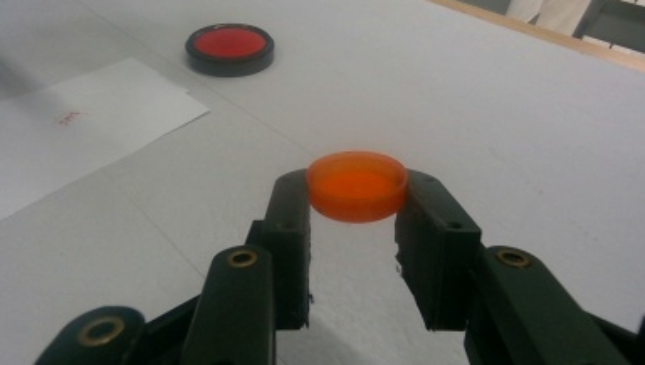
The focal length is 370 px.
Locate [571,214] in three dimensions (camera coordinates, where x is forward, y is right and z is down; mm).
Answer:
(195, 134, 17)

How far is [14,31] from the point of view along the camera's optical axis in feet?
0.984

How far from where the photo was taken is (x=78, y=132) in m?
0.217

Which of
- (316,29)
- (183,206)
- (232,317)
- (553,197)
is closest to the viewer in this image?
(232,317)

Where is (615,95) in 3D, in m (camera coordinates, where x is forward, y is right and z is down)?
(0.289, 0.234, -0.070)

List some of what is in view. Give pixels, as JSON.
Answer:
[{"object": "orange cap", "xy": [356, 184]}]

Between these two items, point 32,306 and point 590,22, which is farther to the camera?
point 590,22

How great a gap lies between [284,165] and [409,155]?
75mm

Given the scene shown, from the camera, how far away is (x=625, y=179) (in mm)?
218

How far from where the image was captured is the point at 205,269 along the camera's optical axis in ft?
0.519

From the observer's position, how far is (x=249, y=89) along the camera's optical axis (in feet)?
0.855

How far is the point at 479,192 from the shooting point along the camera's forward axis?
0.663ft

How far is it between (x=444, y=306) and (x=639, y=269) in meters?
0.158

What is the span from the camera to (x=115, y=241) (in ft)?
0.543

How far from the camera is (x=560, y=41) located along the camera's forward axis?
41.3 cm

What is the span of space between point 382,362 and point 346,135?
13.6cm

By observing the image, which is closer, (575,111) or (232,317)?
(232,317)

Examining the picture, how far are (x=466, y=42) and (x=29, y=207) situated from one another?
35.5 cm
